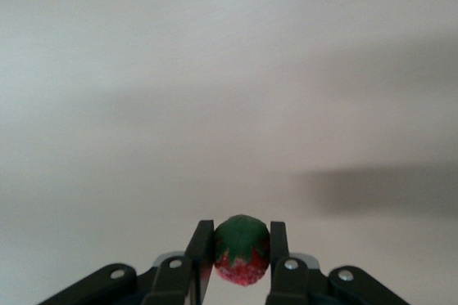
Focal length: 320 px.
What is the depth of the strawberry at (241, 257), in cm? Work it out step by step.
Physical span ≈ 3.0 cm
Edges: (241, 215), (241, 284)
Apparent span = 284 − 215 = 69 px
Depth = focal length × physical span ÷ apparent span = 320 × 3.0 ÷ 69 = 13.9 cm
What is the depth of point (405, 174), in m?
0.207
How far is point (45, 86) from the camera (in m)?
0.281
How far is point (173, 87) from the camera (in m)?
0.241
